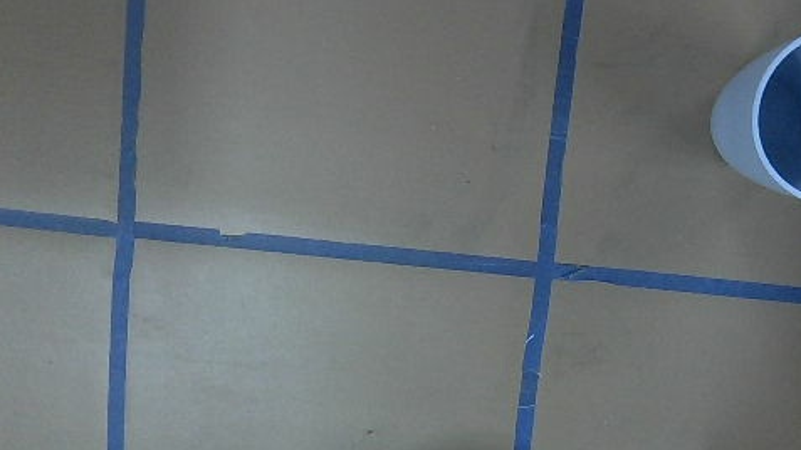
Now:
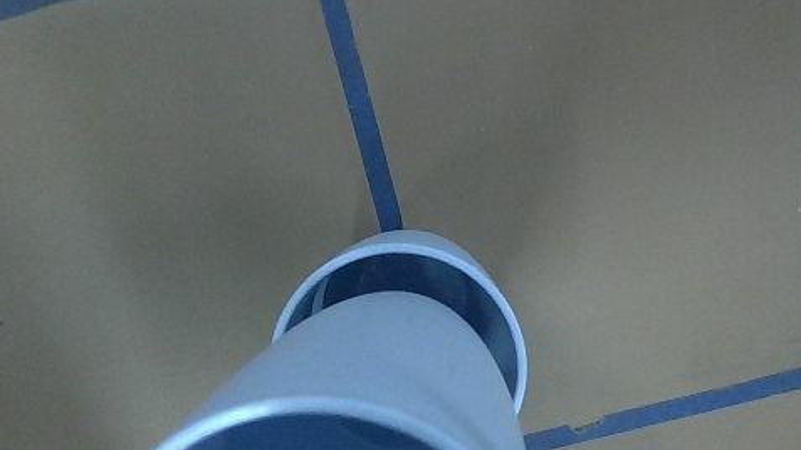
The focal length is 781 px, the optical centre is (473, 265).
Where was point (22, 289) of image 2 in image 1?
out of view
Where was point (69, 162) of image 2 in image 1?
out of view
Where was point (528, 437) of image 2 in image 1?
[185, 228]
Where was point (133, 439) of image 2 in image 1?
out of view
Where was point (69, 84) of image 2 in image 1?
out of view
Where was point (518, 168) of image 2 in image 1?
[238, 20]
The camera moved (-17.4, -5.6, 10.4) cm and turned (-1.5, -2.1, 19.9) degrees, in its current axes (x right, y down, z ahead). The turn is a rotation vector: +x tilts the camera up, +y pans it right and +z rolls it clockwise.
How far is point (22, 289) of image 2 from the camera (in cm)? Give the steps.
Match in image 1: out of view, so can't triangulate
Estimated depth ~ 33.6 cm
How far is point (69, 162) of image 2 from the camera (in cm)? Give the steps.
Match in image 1: out of view, so can't triangulate
Estimated depth ~ 32.6 cm
